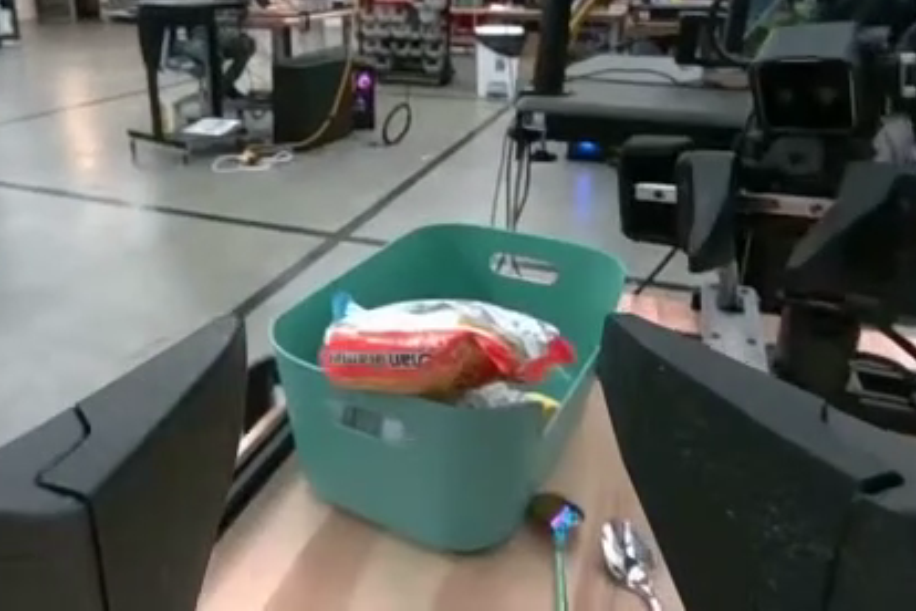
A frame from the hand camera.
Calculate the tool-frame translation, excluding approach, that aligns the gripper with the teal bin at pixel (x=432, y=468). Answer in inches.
The in-plane displacement from the gripper axis to the teal bin at pixel (x=432, y=468) amounts to 1.1 inches to the right and 8.5 inches down.
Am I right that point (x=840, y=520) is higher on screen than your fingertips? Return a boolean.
False.
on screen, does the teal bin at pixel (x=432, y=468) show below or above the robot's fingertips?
In the picture, the teal bin at pixel (x=432, y=468) is below the robot's fingertips.
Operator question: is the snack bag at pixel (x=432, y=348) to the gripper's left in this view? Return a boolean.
false
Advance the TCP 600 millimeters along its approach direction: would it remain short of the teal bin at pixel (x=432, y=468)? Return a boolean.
false
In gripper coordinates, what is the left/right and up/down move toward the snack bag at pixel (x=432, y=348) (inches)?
You'd move 1.0 inches to the right and 5.1 inches down.
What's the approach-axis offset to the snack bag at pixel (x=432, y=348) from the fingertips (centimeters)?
22.3 centimeters or so.
